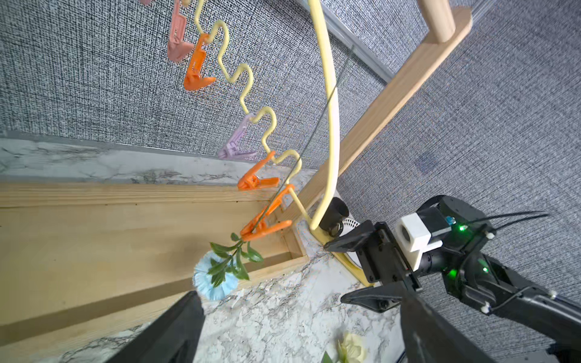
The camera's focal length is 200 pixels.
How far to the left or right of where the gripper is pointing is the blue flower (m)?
Left 0.139 meters

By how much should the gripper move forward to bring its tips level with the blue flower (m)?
0.146 meters

